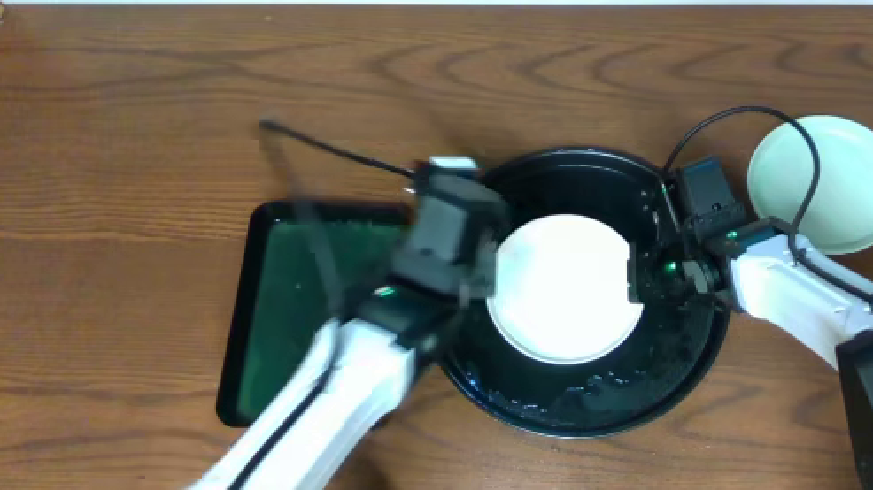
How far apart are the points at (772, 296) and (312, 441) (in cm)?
35.8
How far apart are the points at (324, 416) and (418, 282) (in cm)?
15.3
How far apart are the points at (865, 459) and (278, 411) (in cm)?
36.8
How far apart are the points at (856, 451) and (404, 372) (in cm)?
30.3
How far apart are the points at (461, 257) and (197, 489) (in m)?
0.262
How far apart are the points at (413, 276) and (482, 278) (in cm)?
13.6
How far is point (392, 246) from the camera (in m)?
0.735
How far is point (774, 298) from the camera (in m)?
0.624
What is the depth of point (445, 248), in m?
0.603
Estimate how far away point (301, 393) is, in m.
0.501
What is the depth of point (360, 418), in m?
0.521
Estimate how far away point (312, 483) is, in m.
0.481
